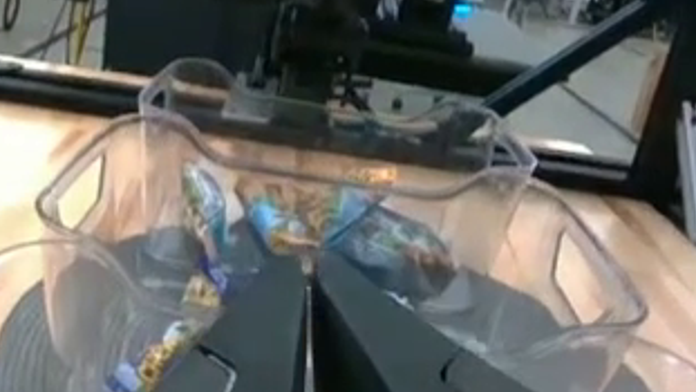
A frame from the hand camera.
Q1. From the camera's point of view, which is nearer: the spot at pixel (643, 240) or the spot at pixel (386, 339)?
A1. The spot at pixel (386, 339).

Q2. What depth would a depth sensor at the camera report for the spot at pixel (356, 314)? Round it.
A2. 9 cm.

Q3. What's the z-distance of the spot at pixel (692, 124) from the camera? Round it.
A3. 70 cm.

